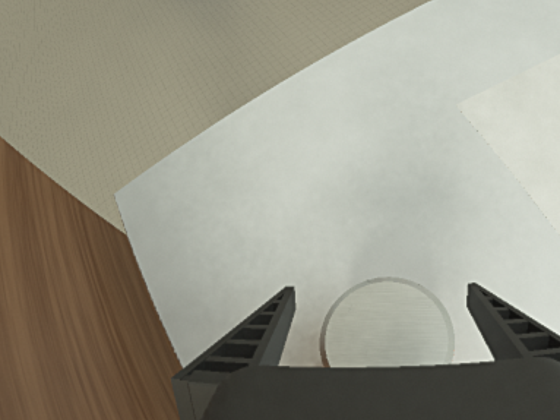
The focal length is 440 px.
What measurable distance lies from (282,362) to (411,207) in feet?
0.56

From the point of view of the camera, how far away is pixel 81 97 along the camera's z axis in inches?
74.56

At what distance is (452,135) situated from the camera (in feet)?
1.25

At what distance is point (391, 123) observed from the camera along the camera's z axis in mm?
407

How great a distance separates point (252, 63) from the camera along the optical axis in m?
1.64

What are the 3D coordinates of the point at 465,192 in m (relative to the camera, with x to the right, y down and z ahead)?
(0.160, -0.015, 0.355)

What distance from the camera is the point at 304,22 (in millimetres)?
1670

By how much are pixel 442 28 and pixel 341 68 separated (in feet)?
0.42

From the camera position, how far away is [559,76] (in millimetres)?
375

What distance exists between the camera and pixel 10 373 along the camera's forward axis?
0.705 feet

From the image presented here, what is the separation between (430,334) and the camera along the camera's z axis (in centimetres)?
21.4

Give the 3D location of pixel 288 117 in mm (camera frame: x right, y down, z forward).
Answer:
(8, -95, 446)

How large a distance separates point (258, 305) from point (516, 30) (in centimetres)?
40.7
